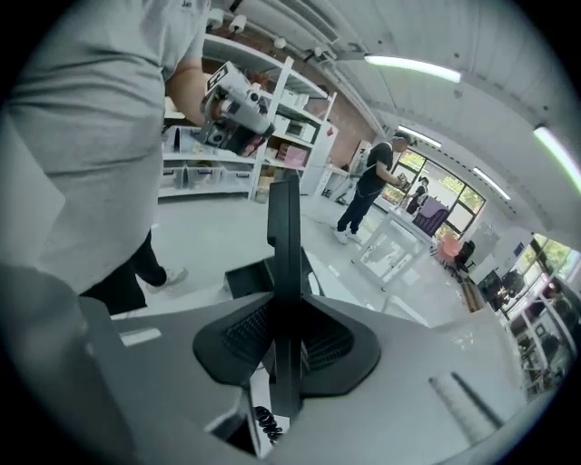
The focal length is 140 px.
What's the range from the camera to pixel (x=364, y=142), in m? Number only.
Answer:
3.84
Say which is nearer to the lens: pixel (x=312, y=232) or pixel (x=379, y=131).
Answer:
pixel (x=312, y=232)
Next, the distance between pixel (x=364, y=142) and pixel (x=338, y=141). Give it in m. Number only.
Answer:
1.30
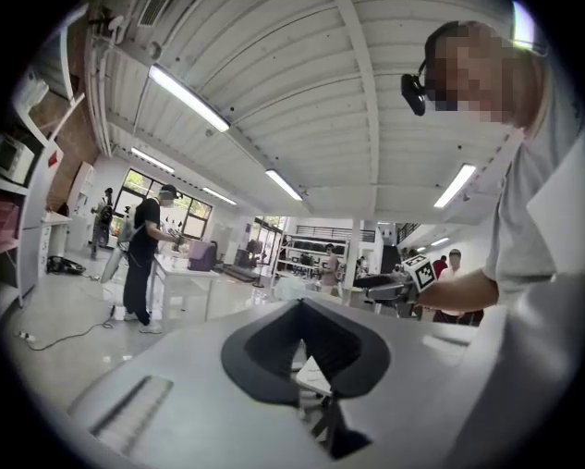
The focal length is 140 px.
What's the range from the camera to pixel (x=404, y=204), in m? Number only.
Answer:
2.90
Say which is nearer to the lens: pixel (x=342, y=124) or pixel (x=338, y=215).
Answer:
pixel (x=342, y=124)
Next, the distance between pixel (x=338, y=215) and pixel (x=390, y=198). Give it in m. Number only.
Answer:
1.66
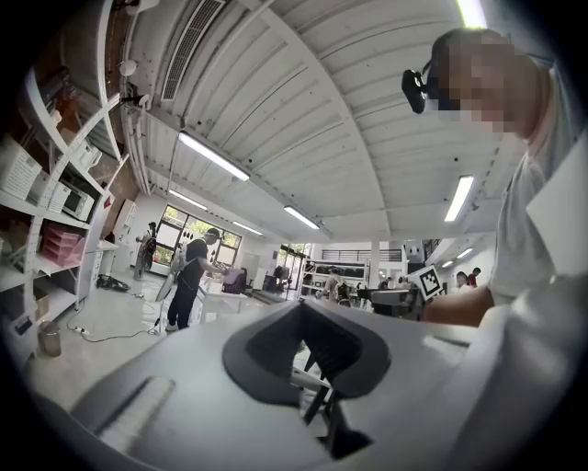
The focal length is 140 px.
What's the range from the camera to pixel (x=220, y=129), in m? Number only.
Answer:
1.61
Say which is nearer to the lens: pixel (x=374, y=250) or pixel (x=302, y=251).
Answer:
pixel (x=374, y=250)
Next, the distance between pixel (x=374, y=250) and pixel (x=400, y=233). Give it in m. Number only.
Answer:
0.92
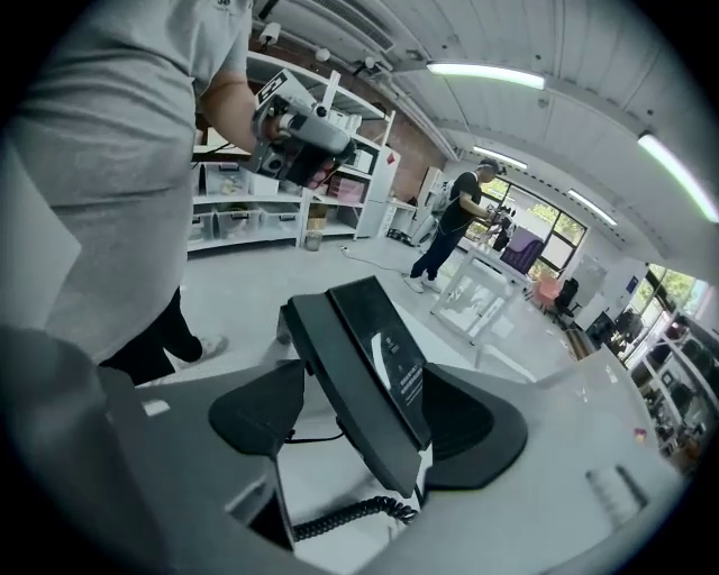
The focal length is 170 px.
What's the range from the camera to pixel (x=237, y=182), in m? Number only.
Answer:
1.20
Say which is nearer to the lens: pixel (x=216, y=226) or pixel (x=299, y=156).
Answer:
pixel (x=299, y=156)
Next, the distance between pixel (x=443, y=290) and pixel (x=375, y=149). Give it in m. Number only.
Answer:
2.21
